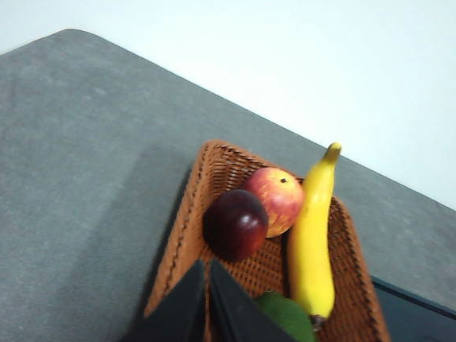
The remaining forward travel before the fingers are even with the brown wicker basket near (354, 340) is 5.3 inches.
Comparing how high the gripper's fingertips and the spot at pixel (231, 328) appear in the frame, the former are higher.
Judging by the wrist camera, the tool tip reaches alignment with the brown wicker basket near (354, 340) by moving down.
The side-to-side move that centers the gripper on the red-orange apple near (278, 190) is 2.8 inches right.
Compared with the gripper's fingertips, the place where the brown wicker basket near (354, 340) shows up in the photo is lower.
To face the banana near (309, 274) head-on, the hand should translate 3.8 inches right and 5.1 inches down.
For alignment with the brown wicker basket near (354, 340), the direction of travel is right.
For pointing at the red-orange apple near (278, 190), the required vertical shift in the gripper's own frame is down.
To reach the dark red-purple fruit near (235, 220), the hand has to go right.
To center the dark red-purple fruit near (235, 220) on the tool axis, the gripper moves 1.0 inches right and 3.0 inches down.
